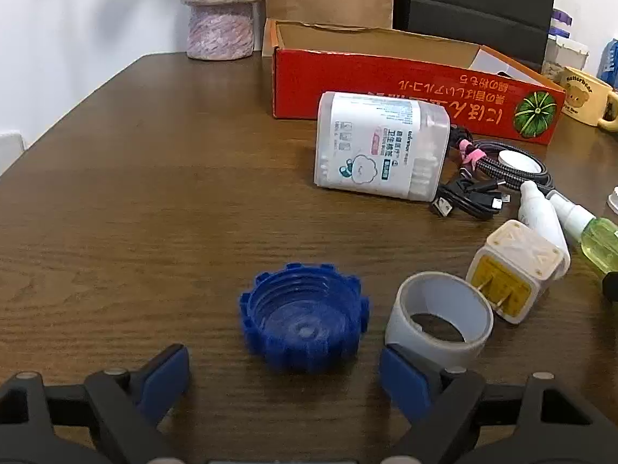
Query: Given the cream plug adapter, is the blue ridged cap at (304, 315) left or right of it in the image?
A: left B: right
Result: A
Query: Could you check if the blue ridged cap at (304, 315) is to the left or right of the grey tape roll in this image?
A: right B: left
Result: B
Query: Is the blue ridged cap at (304, 315) narrow enough for the fingers, given they open to 85 mm?
A: No B: Yes
Result: B
